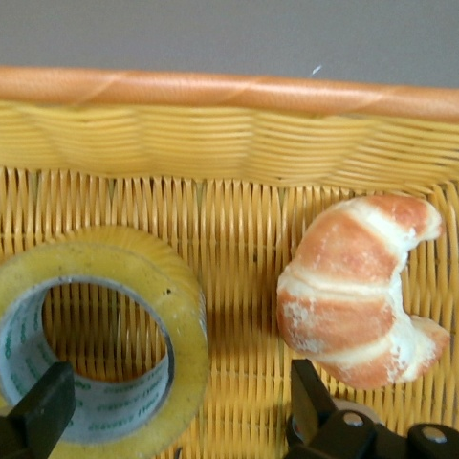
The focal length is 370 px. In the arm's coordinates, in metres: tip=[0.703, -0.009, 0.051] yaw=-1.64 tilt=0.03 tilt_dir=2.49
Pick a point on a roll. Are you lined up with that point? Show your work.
Roll: pixel (132, 418)
Going straight down, the gripper lands at: (183, 365)
Error right in the image ≈ -0.026 m
Error up in the image ≈ -0.033 m
Image right, in the arm's axes = (cos(yaw), sin(yaw)) = (cos(-1.64), sin(-1.64)) = (-0.069, -0.998)
Image up, in the arm's axes = (-sin(yaw), cos(yaw)) = (0.998, -0.069)
Move = error right × image right + error up × image up = -0.026 × (-0.069, -0.998) + (-0.033) × (0.998, -0.069) = (-0.031, 0.028) m
New position = tip + move = (0.703, -0.009) + (-0.031, 0.028) = (0.672, 0.019) m
Length of the move = √((-0.031)² + 0.028²) = 0.042 m
Lined up (within 0.02 m)? 0.042 ≥ 0.02, so no
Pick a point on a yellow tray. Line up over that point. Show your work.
Yellow tray: pixel (221, 164)
Going straight down, the gripper lands at: (183, 365)
Error right in the image ≈ 0.018 m
Error up in the image ≈ 0.088 m
Image right, in the arm's axes = (cos(yaw), sin(yaw)) = (cos(-1.64), sin(-1.64)) = (-0.069, -0.998)
Image up, in the arm's axes = (-sin(yaw), cos(yaw)) = (0.998, -0.069)
Move = error right × image right + error up × image up = 0.018 × (-0.069, -0.998) + 0.088 × (0.998, -0.069) = (0.087, -0.024) m
New position = tip + move = (0.703, -0.009) + (0.087, -0.024) = (0.790, -0.033) m
Length of the move = √(0.087² + (-0.024)²) = 0.090 m
Already lined up (within 0.02 m)? 0.090 ≥ 0.02, so no
